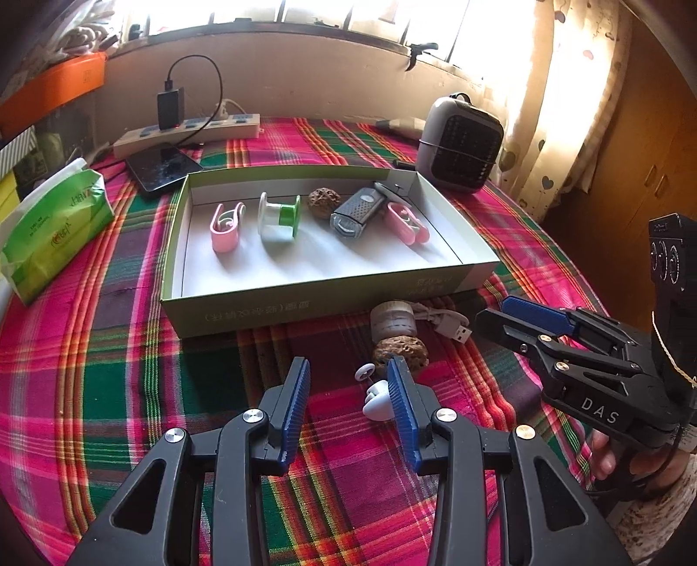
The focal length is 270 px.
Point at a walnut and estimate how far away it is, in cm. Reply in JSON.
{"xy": [323, 201], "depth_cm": 21.9}
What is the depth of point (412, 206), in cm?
28.7
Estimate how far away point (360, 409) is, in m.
0.14
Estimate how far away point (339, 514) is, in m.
0.10
